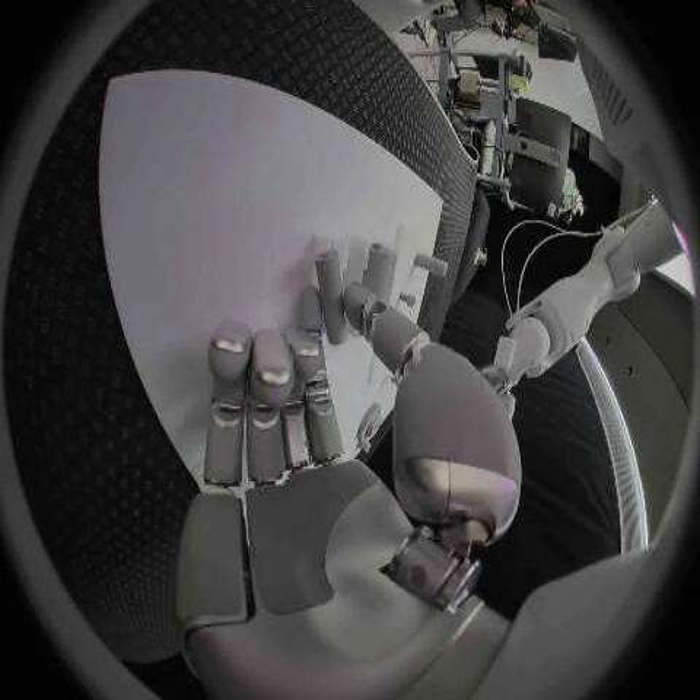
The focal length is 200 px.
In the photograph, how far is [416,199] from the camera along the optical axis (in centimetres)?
19.7

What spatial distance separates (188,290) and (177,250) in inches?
0.63

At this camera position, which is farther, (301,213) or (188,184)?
(301,213)

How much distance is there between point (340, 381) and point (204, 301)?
0.150 meters

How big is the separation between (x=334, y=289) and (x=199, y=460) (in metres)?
0.129

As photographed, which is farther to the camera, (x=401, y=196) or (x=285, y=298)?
(x=401, y=196)

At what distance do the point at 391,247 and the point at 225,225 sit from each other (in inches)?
6.20

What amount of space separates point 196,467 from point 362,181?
0.201 m

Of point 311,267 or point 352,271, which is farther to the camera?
point 352,271

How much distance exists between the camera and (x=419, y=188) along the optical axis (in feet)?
0.639

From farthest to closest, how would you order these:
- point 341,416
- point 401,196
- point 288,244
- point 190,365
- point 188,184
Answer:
point 341,416 > point 401,196 > point 288,244 > point 190,365 > point 188,184

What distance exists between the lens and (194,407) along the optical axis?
90 mm

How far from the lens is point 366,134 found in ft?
0.368

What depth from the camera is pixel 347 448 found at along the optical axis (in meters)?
0.306

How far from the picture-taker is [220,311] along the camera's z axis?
0.087m

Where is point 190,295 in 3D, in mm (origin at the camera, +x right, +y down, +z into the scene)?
(-71, -20, 72)

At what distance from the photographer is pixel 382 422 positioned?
434 millimetres

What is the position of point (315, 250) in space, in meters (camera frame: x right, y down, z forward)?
(-0.019, -0.051, 0.120)

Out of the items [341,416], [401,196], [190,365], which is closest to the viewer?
[190,365]

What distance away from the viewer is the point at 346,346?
18.9 cm

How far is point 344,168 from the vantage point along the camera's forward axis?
11.1cm

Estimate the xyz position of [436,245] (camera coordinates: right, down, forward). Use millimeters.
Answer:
(167, -150, 313)

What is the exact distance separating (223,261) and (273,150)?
51mm
